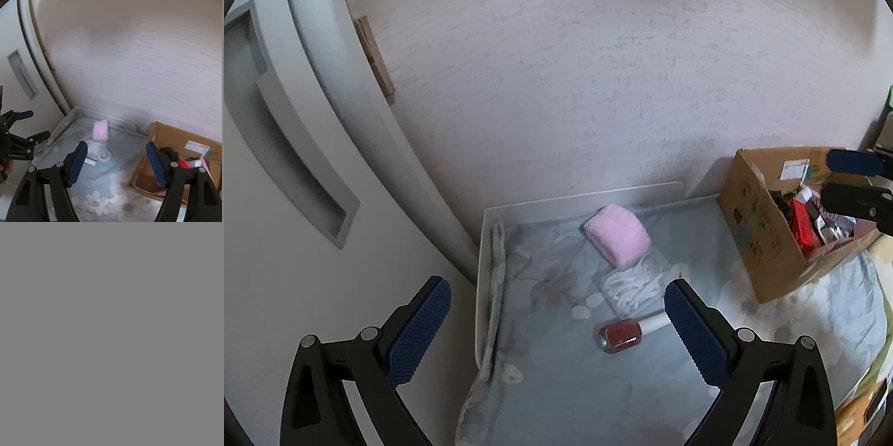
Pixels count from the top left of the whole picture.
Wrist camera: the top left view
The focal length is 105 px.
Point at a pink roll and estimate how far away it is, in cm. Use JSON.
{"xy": [101, 130], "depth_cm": 33.1}
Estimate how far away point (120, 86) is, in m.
0.24
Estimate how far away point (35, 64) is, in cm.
26.1
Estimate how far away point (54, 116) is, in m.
0.40
